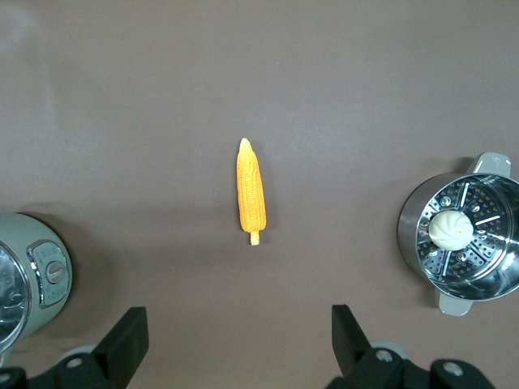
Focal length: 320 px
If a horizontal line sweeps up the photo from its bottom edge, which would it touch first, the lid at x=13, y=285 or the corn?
The lid

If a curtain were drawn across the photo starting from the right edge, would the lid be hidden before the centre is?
No

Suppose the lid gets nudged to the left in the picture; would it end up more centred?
No

